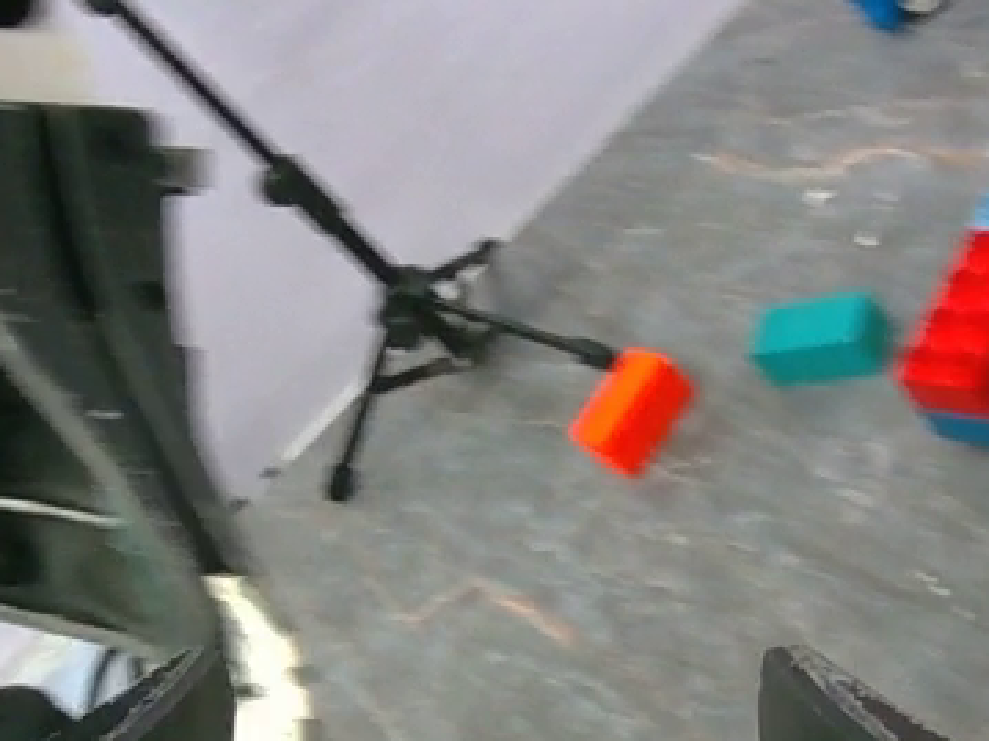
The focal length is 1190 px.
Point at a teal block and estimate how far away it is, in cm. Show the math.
Pixel: (825, 337)
Opposite edges: (750, 352), (891, 329)
Size in the image = √((891 - 750)² + (352 - 329)²) = 143 px
Physical size ≈ 5.6 cm
Distance from the camera = focal length × physical size / size in the image = 1190 × 5.6 / 143 = 46.6 cm
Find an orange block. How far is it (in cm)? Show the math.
Pixel: (637, 403)
Opposite edges: (599, 459), (668, 360)
Size in the image = √((668 - 599)² + (459 - 360)²) = 121 px
Physical size ≈ 5.4 cm
Distance from the camera = focal length × physical size / size in the image = 1190 × 5.4 / 121 = 53.1 cm
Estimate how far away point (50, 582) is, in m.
0.24
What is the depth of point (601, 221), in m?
0.66
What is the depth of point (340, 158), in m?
0.74
